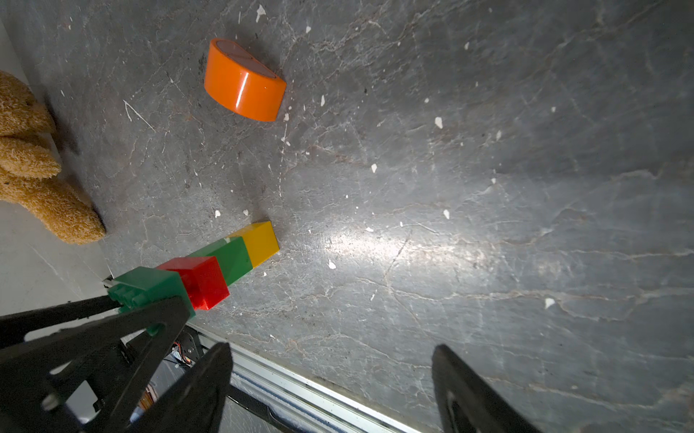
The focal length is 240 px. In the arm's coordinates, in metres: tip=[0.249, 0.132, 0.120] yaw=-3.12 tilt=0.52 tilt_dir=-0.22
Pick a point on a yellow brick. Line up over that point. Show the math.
Yellow brick: pixel (256, 233)
Where the gripper would land: (407, 241)
Offset right in the picture ≈ -0.139 m
Offset up in the picture ≈ -0.016 m, after correcting for the viewing angle (in raw pixels, the point is above the landing spot)
Picture right, in the arm's axes = (cos(yaw), sin(yaw)) = (cos(-3.12), sin(-3.12)) = (-1.000, -0.022)
Picture up, in the arm's axes = (-sin(yaw), cos(yaw)) = (0.022, -1.000)
Move = offset right · picture right + offset up · picture up = -0.139 · (-1.000, -0.022) + (-0.016) · (0.022, -1.000) = (0.139, 0.019) m
Goal = tip + move = (0.249, 0.132) + (0.139, 0.019) = (0.388, 0.151) m
Distance to move = √(0.139² + 0.019²) = 0.140 m
Lined up before the move (within 0.02 m)? 0.140 ≥ 0.02, so no
